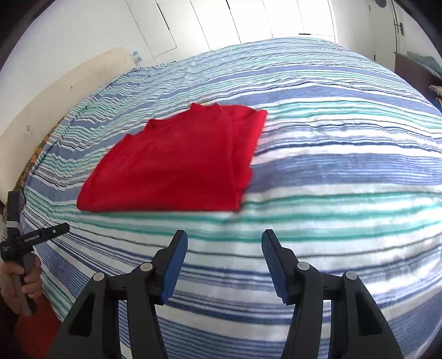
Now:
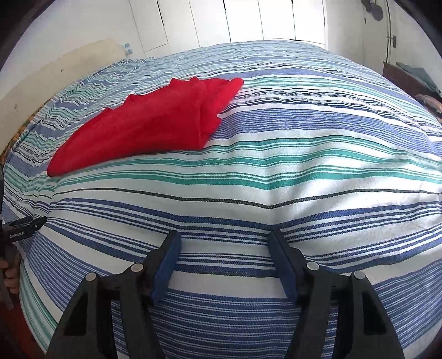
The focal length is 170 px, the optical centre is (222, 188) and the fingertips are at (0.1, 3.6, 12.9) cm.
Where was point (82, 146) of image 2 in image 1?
[111, 185]
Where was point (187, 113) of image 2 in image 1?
[219, 163]
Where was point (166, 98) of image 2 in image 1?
[191, 134]
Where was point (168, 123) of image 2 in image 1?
[200, 173]
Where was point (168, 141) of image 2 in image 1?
[203, 197]
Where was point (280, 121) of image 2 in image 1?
[307, 174]
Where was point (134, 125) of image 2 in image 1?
[164, 170]
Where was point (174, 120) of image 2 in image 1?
[206, 171]
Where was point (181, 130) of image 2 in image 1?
[215, 185]
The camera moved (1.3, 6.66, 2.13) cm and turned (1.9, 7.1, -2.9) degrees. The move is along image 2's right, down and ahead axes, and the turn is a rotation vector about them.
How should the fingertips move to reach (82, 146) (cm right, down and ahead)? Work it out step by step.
Match in image 1: (111, 185)
Lens distortion: too large to triangulate
Depth by eye ≈ 20.0 cm
Right of the camera ≈ -23.0 cm
Down from the camera ≈ -6.9 cm
From the fingertips = (right, down, depth) - fingertips = (-23.0, -6.9, 20.0) - (0.1, 3.6, 12.9) = (-23.1, -10.5, 7.1) cm
Would closing now pinch that exact spot? no
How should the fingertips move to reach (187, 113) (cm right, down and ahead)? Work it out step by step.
Match in image 1: (219, 163)
Lens distortion: too large to triangulate
Depth by eye ≈ 16.6 cm
Right of the camera ≈ -3.7 cm
Down from the camera ≈ -8.1 cm
From the fingertips = (right, down, depth) - fingertips = (-3.7, -8.1, 16.6) - (0.1, 3.6, 12.9) = (-3.8, -11.7, 3.7) cm
Would closing now pinch that exact spot? no
